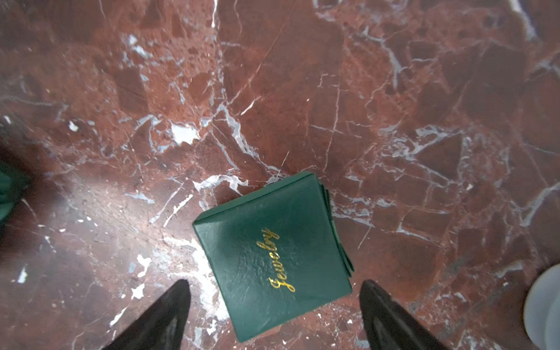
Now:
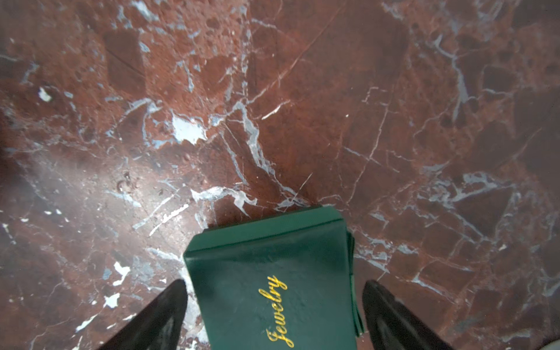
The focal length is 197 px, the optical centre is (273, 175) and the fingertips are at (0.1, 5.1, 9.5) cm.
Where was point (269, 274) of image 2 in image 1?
[262, 227]
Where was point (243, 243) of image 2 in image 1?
[238, 206]
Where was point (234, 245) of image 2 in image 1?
[231, 209]
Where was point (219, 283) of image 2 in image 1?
[224, 242]
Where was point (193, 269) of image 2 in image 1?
[202, 235]
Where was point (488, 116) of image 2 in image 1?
[422, 79]
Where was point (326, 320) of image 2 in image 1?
[318, 262]
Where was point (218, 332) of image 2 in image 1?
[231, 288]
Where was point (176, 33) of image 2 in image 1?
[167, 63]
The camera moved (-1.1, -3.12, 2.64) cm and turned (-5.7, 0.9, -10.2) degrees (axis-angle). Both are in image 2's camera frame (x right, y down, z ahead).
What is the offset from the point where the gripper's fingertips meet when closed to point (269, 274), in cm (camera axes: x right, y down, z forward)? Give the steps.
Match in image 1: (262, 227)
Lens distortion: small
Corrected for the turn = (262, 227) rotated by (5.7, -0.9, 10.2) degrees = (252, 204)
Parallax in y = 204 - 274 = -70 px
Pixels from centre = 204 - 175 = 29 px
Depth = (focal length * move down - pixels from centre * move ahead) / parallax = (197 * (-3.12) - 29 * 2.64) / (-70) = (-614.64 - 76.56) / (-70) = -691.2 / (-70) = 9.9 cm
Right of the camera ≈ -0.2 cm
Down from the camera ≈ 4.6 cm
Offset = (right, down, depth) - fingertips = (-0.2, 4.6, 9.9) - (0.1, 5.1, 9.5) = (-0.3, -0.5, 0.4) cm
If I closed now, would that point be between the fingertips? maybe
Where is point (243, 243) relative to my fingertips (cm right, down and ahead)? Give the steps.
Match in image 1: (238, 206)
Lens distortion: small
Corrected for the turn = (238, 206) rotated by (5.7, -0.9, 10.2) degrees = (232, 179)
Parallax in y = 179 - 243 = -64 px
Pixels from centre = 179 - 175 = 4 px
Depth = (focal length * move down - pixels from centre * move ahead) / parallax = (197 * (-3.12) - 4 * 2.64) / (-64) = (-614.64 - 10.56) / (-64) = -625.2 / (-64) = 9.8 cm
Right of the camera ≈ -1.5 cm
Down from the camera ≈ 3.1 cm
Offset = (right, down, depth) - fingertips = (-1.5, 3.1, 9.8) - (0.1, 5.1, 9.5) = (-1.6, -2.0, 0.3) cm
If I closed now, would that point be between the fingertips? maybe
